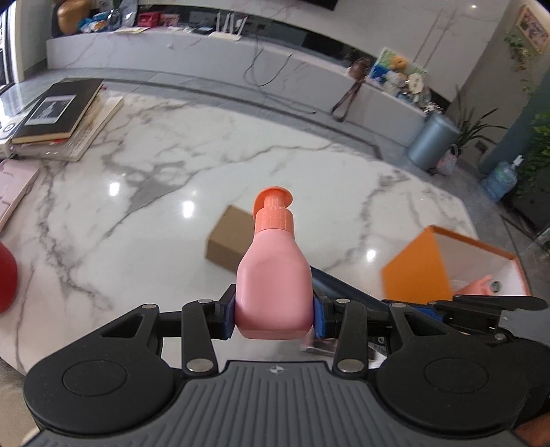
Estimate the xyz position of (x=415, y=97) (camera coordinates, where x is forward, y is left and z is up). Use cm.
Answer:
(151.2, -102.9, 97.3)

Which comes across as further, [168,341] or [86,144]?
[86,144]

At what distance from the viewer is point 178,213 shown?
1.078ft

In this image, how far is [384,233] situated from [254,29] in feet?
5.60

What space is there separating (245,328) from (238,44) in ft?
5.51

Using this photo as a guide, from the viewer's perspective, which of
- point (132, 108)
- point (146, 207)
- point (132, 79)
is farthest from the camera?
point (132, 79)

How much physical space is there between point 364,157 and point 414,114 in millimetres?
1385

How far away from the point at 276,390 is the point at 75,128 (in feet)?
1.58

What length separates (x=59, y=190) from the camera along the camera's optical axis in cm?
28.4

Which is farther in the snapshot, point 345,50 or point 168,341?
point 345,50

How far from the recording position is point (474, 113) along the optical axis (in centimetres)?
154.0

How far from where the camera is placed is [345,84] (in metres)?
1.44

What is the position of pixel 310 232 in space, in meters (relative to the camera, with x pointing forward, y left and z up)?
(0.375, -0.050, -0.005)

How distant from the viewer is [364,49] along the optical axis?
1.41 metres

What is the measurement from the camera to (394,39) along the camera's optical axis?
1296 millimetres

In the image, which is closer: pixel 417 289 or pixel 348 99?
pixel 417 289

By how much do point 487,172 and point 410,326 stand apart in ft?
9.72

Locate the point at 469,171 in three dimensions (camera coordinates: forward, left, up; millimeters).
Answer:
(2016, -1963, 587)

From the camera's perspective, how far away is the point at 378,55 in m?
1.42

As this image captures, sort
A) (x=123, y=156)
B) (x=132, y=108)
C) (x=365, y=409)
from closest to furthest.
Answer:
(x=365, y=409), (x=123, y=156), (x=132, y=108)

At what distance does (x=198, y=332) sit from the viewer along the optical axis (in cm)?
7.8

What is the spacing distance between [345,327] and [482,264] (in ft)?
1.48

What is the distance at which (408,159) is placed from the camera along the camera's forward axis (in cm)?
161.0
